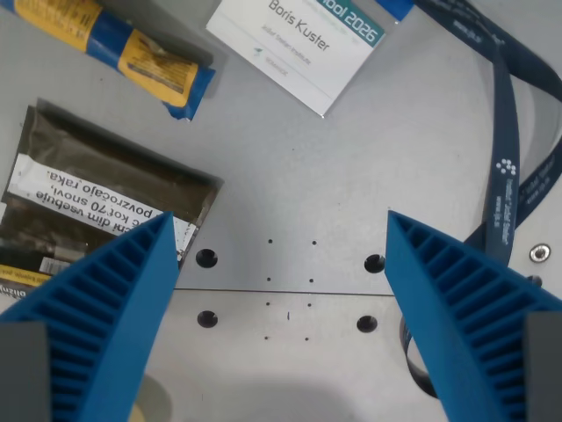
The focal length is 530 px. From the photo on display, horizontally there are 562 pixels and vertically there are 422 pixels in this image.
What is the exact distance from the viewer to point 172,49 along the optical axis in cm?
37.0

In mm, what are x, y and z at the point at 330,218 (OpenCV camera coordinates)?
(38, 2, 425)

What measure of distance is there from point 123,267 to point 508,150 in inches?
13.51

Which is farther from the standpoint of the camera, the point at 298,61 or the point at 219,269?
the point at 219,269

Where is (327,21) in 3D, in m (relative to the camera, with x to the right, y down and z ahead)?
(0.030, -0.132, 0.363)

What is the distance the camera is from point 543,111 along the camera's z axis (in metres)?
0.389

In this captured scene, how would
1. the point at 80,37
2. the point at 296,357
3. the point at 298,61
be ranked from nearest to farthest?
the point at 80,37, the point at 298,61, the point at 296,357

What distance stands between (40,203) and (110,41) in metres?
0.148

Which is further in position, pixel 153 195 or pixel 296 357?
pixel 296 357

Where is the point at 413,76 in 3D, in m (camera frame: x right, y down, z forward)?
(0.092, -0.100, 0.379)

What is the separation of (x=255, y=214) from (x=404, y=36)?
17.0 centimetres

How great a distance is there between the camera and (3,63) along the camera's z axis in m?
0.372

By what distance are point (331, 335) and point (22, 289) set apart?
0.256 m

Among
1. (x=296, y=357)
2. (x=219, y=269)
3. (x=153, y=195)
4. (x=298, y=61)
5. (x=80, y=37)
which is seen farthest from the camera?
(x=296, y=357)

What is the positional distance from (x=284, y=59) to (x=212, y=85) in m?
0.055

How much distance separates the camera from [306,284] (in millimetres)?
450

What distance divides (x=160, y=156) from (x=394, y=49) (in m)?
0.187

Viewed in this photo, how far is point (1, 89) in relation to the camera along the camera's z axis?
1.248ft

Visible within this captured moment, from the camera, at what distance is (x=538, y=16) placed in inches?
14.24

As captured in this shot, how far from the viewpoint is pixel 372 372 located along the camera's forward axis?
0.490 m

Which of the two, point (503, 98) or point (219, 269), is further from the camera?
point (219, 269)

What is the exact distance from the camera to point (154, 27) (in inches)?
14.34

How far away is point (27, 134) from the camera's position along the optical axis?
0.387m
